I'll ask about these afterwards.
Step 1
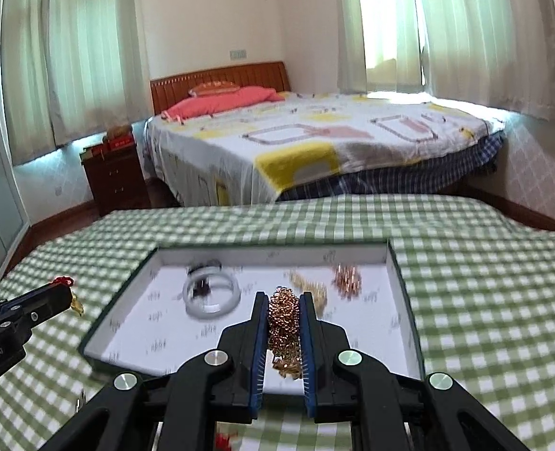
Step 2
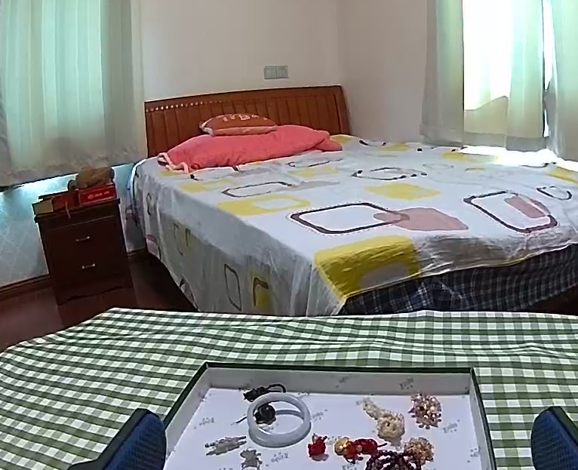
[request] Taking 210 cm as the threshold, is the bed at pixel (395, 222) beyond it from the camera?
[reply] No
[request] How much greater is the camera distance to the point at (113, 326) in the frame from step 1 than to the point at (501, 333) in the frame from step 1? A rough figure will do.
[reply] 7 cm
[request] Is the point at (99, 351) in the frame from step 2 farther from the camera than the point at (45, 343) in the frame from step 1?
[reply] Yes
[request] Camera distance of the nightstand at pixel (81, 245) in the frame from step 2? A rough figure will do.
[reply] 225 cm
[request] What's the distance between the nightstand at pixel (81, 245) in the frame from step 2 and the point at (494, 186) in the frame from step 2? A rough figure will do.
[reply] 195 cm
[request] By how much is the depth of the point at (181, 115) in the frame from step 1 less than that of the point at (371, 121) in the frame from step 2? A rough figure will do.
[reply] 98 cm
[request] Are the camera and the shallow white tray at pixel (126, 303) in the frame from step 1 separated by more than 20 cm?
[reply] Yes
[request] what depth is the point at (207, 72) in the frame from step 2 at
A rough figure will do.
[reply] 278 cm
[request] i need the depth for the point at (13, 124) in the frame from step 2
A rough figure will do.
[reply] 216 cm
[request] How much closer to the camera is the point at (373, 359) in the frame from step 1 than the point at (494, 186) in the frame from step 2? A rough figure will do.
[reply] 130 cm
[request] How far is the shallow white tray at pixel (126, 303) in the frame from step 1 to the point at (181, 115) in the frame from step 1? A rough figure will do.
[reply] 194 cm
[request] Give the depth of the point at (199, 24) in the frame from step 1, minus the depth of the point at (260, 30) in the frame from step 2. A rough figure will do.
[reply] -66 cm
